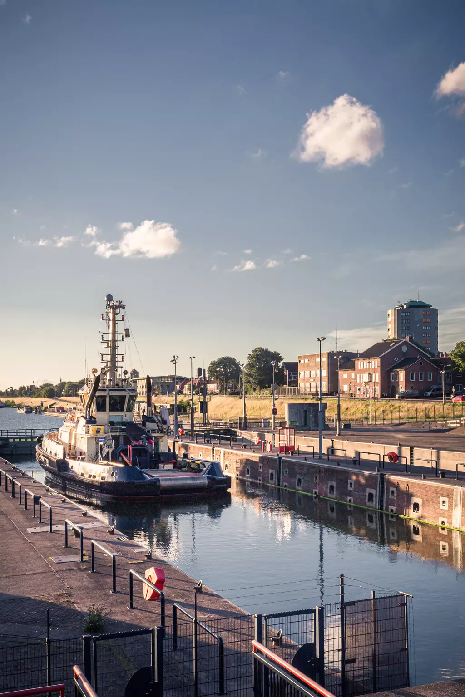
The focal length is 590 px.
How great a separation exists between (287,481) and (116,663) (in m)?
34.1

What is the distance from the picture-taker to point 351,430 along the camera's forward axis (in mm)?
69375

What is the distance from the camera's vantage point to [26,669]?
1204cm

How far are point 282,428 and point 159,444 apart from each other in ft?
47.8

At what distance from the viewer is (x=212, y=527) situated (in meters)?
34.1

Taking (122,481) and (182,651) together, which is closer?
(182,651)

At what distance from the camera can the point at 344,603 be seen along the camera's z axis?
490 inches

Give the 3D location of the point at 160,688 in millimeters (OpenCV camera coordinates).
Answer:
(-1290, 6091, 10562)

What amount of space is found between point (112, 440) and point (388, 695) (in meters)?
37.3

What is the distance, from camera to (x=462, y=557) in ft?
85.2

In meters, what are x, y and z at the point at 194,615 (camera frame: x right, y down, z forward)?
(-0.93, 6.54, 14.45)

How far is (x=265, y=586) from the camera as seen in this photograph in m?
22.5

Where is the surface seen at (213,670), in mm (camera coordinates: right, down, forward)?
(-389, 6486, 11867)

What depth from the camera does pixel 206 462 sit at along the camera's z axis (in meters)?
43.5

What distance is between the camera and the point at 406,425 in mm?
75062

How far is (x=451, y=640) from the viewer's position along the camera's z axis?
57.0 ft

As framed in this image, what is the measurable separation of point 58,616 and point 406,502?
23.4m

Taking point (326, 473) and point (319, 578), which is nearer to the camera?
point (319, 578)

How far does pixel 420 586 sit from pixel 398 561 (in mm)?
3499

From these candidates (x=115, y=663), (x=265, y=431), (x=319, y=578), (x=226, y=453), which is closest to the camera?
(x=115, y=663)

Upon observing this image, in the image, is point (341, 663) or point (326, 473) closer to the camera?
point (341, 663)

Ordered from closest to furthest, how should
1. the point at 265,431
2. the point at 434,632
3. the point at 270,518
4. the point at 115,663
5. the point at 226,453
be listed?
the point at 115,663, the point at 434,632, the point at 270,518, the point at 226,453, the point at 265,431

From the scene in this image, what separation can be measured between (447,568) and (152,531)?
16098 millimetres
